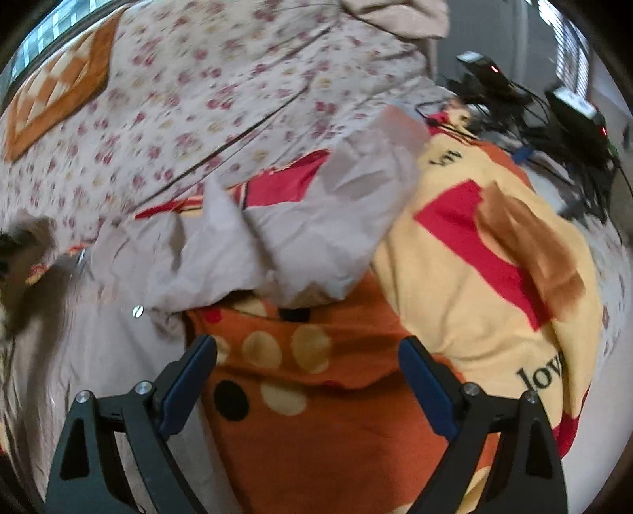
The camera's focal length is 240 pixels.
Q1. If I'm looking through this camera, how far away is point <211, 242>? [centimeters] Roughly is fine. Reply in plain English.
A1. Maybe 18 cm.

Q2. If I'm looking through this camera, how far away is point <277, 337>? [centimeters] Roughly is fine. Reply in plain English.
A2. Maybe 19 cm.

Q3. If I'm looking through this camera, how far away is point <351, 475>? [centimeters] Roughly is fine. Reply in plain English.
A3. Maybe 12 cm.

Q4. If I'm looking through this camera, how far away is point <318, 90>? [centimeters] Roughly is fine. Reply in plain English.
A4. Maybe 37 cm.

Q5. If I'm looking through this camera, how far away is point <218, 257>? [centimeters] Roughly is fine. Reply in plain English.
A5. Maybe 16 cm.

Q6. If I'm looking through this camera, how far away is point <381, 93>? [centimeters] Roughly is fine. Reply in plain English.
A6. Maybe 41 cm.

